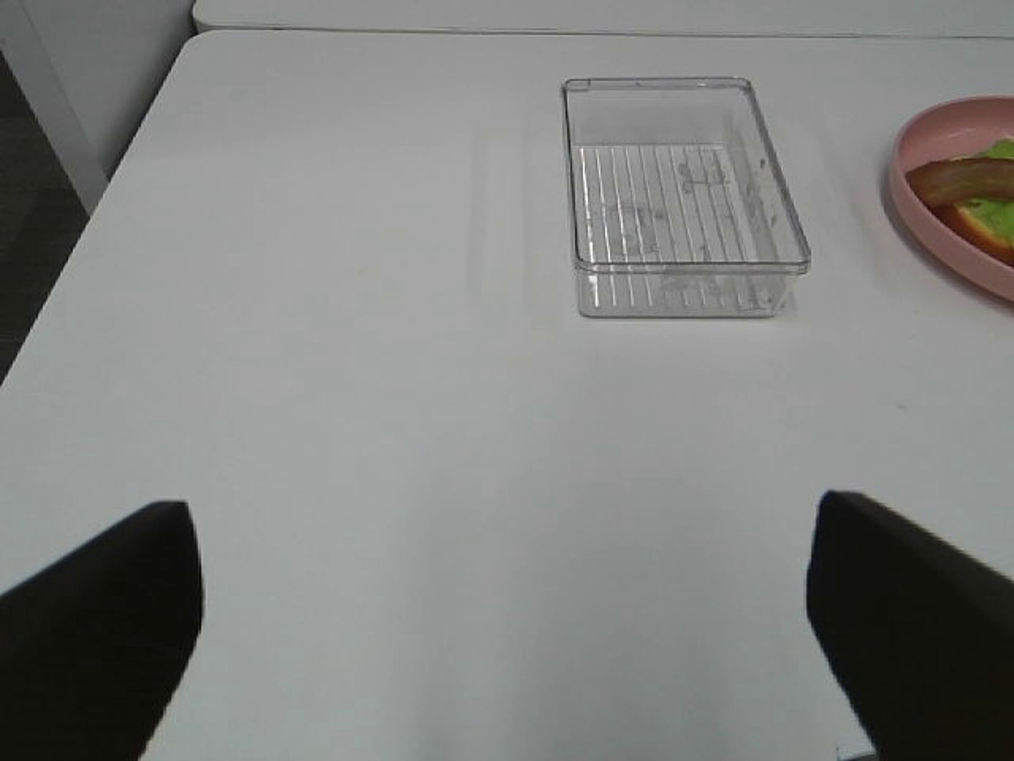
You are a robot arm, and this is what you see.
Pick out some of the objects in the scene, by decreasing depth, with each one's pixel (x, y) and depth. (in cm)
1. pink plate: [959, 127]; 57.7 cm
2. clear plastic container: [682, 205]; 54.5 cm
3. sandwich: [973, 197]; 51.2 cm

